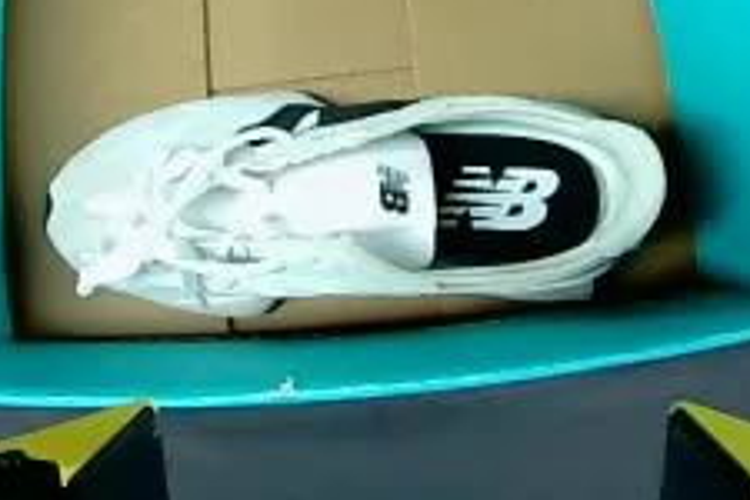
(1) How far does the camera sit from the white shoe at (228, 205)? I need it in meters. Use a full sentence.
Solution: From the viewpoint of this photo, the white shoe at (228, 205) is 0.288 m away.
(2) Am I right that the white shoe at (228, 205) is wider than 0.1 m?
Solution: Nope.
